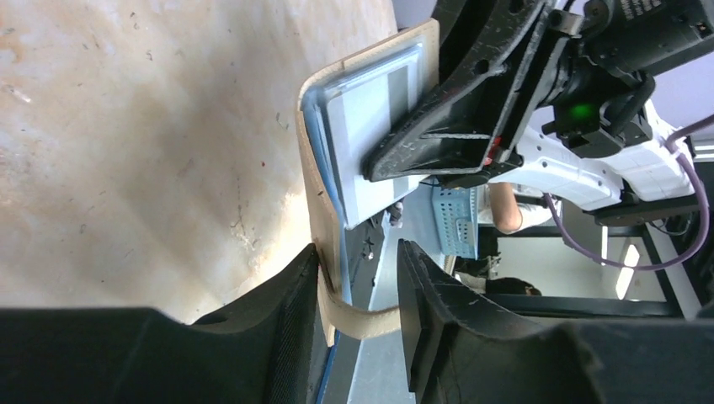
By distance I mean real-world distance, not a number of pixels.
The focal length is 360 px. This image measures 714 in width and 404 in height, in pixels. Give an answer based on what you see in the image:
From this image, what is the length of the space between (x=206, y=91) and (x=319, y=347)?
0.206 metres

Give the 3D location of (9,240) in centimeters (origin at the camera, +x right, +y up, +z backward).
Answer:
(-10.4, -1.1, -10.6)

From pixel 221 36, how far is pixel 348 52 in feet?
0.654

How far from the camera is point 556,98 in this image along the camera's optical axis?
25.5 cm

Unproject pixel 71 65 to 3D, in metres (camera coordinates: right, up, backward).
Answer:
(-0.100, 0.047, -0.123)

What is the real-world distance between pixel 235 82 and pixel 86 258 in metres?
0.120

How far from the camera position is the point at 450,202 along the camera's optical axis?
0.779 metres

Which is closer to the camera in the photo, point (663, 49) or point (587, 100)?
point (663, 49)

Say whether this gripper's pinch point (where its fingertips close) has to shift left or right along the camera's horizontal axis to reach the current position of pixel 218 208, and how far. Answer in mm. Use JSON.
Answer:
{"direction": "left", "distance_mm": 75}

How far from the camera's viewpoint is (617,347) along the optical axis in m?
0.033

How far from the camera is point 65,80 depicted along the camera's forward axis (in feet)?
0.398

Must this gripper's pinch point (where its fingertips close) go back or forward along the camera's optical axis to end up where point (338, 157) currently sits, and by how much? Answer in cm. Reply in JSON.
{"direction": "forward", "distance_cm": 2.0}

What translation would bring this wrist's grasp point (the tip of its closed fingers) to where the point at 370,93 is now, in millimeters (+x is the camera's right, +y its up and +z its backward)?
(4, 70, -19)

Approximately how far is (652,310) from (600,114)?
15.583 ft

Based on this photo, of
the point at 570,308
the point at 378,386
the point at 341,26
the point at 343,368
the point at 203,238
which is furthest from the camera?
the point at 570,308

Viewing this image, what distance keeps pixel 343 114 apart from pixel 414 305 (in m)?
0.094

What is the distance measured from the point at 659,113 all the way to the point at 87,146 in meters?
0.807

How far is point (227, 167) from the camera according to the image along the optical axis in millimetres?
197

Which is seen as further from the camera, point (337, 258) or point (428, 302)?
point (337, 258)

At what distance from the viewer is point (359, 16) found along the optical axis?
1.347 ft

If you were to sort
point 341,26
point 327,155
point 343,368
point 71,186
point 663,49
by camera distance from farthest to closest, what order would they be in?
point 341,26, point 343,368, point 663,49, point 327,155, point 71,186

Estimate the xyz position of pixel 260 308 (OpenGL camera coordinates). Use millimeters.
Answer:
(-23, -24, -81)

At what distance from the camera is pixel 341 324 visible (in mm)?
139

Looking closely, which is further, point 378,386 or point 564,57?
point 378,386

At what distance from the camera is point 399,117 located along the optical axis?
19.1 cm

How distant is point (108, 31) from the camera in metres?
0.135

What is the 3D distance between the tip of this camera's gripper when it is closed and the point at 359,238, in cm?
22.1
